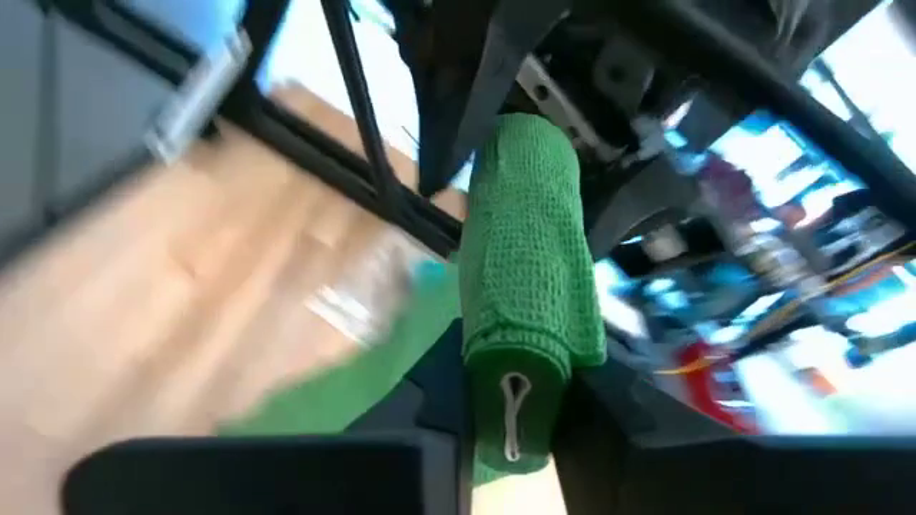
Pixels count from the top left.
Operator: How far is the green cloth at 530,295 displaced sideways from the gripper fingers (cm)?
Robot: Something like 0.1 cm to the right.
